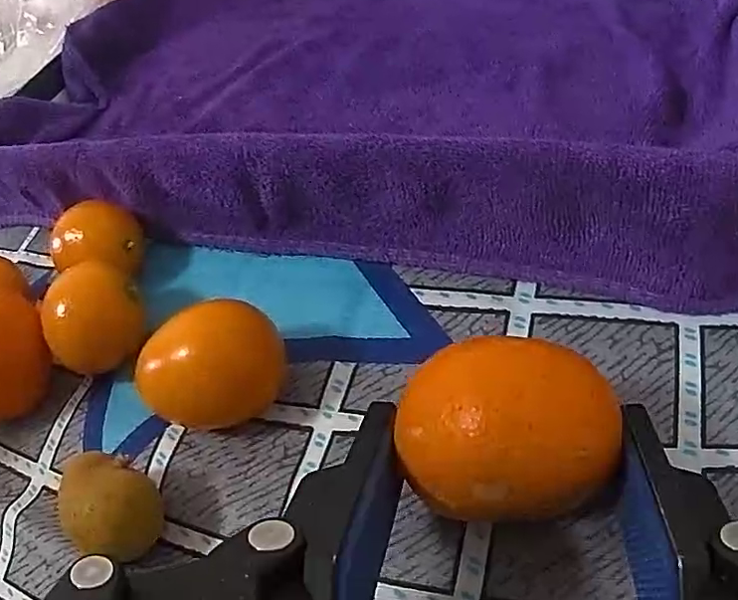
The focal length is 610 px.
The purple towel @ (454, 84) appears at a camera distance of 21.9 cm.
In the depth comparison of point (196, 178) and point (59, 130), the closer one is point (196, 178).
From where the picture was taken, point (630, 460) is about 9.5 cm away.
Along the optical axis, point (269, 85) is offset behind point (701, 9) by 6.5 cm.
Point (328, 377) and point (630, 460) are 8.1 cm apart.
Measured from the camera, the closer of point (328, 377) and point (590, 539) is point (590, 539).
